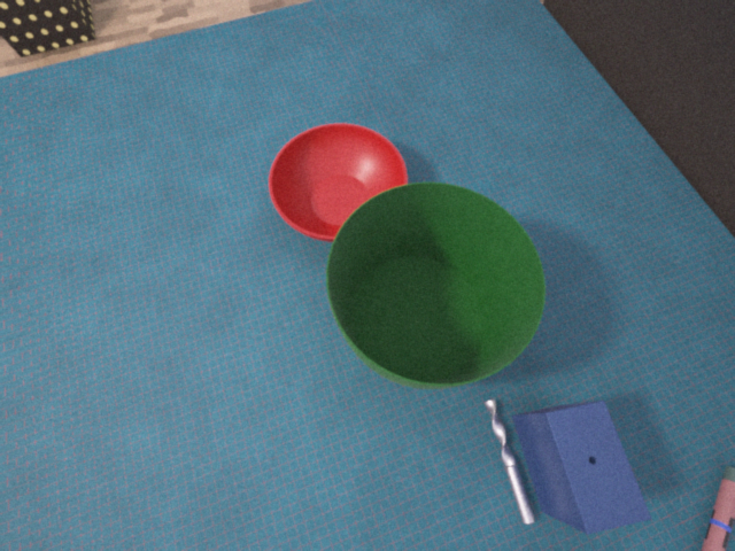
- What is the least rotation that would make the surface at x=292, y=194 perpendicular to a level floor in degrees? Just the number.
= 50
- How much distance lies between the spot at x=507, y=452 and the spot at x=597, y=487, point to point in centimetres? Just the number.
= 8
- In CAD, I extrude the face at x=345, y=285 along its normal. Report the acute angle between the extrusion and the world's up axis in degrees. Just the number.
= 81
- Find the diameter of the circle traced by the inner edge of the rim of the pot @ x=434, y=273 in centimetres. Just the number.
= 16
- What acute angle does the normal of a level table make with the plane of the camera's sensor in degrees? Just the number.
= 68
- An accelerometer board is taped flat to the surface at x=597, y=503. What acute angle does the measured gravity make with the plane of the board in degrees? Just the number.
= 90
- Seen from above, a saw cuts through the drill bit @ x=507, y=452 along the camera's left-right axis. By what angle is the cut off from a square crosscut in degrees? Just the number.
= 12
